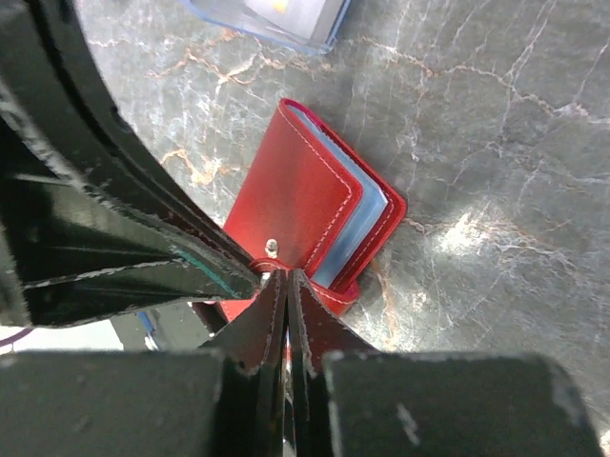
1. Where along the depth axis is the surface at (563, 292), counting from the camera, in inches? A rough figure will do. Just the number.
5
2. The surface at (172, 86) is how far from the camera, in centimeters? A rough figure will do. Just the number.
29
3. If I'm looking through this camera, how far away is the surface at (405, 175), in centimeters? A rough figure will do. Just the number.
16
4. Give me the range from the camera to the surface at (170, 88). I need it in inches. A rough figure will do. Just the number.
11
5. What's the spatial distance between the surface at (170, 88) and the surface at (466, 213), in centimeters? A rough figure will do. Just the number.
23
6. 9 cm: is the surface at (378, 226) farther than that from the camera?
Yes.
